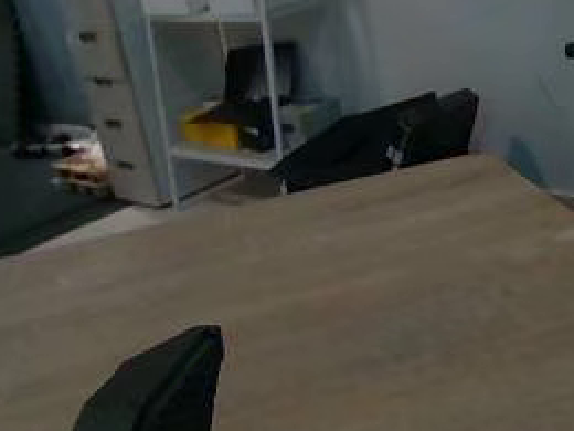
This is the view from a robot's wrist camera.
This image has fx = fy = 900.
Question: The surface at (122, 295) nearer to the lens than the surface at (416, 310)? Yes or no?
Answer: No.

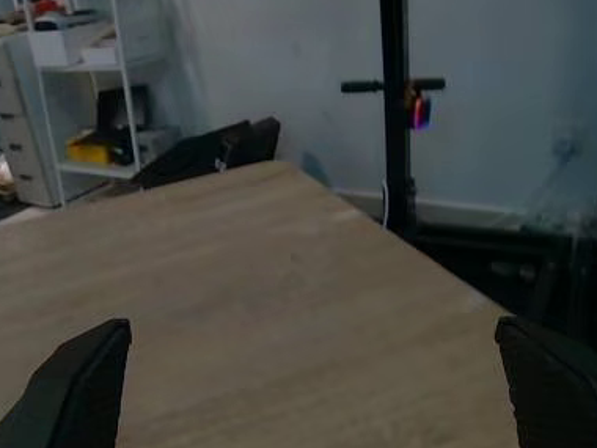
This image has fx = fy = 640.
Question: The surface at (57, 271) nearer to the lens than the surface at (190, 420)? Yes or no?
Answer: No.

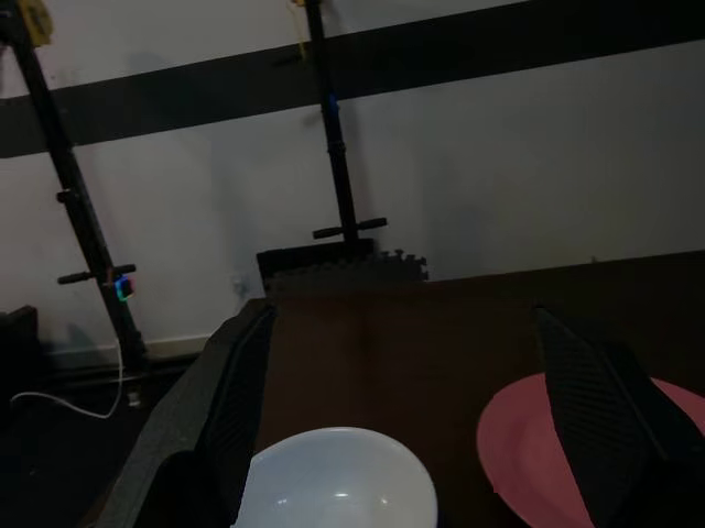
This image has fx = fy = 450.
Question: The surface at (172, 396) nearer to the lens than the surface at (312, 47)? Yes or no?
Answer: Yes.

